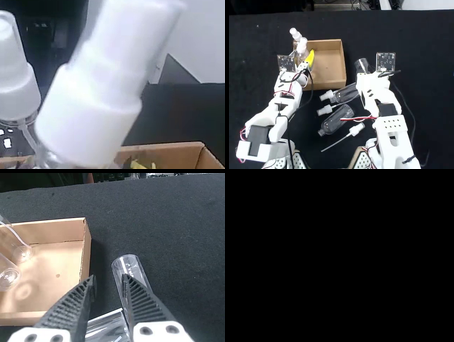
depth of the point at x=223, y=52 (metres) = 1.13
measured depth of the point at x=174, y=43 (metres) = 1.42
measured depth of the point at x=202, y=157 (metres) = 0.23
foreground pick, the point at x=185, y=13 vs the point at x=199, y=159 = point at x=199, y=159
